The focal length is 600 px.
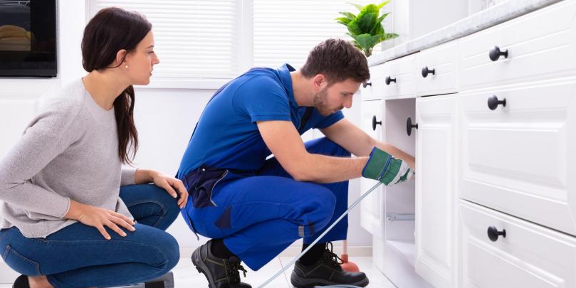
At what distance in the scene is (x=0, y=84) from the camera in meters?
2.56

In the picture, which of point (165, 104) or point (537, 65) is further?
point (165, 104)

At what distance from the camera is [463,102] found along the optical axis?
156 cm

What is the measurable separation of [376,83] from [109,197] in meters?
1.20

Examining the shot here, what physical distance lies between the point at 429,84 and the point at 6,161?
1.19m

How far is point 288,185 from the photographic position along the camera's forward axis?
2.03 metres

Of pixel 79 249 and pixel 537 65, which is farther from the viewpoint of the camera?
pixel 79 249

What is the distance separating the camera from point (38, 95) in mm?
2572

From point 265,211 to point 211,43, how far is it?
1372 millimetres

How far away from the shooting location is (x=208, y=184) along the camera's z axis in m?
2.07

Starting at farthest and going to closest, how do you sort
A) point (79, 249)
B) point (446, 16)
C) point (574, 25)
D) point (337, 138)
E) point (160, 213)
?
point (446, 16), point (337, 138), point (160, 213), point (79, 249), point (574, 25)

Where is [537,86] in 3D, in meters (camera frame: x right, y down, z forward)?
(0.50, -0.12, 1.20)

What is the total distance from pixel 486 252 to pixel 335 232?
37.6 inches

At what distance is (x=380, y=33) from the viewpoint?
2846 mm

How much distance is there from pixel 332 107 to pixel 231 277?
71 centimetres

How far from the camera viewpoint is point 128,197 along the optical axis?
75.7 inches

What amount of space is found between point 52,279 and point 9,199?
0.94ft

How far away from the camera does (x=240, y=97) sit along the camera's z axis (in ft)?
6.84

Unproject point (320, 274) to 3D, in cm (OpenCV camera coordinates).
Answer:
(13, 52, 238)

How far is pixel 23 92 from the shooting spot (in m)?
2.57

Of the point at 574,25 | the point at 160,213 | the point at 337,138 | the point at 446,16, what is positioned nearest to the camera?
the point at 574,25

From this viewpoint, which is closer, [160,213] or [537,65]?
[537,65]

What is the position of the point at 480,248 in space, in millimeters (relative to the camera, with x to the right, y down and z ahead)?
(480, 261, 1487)
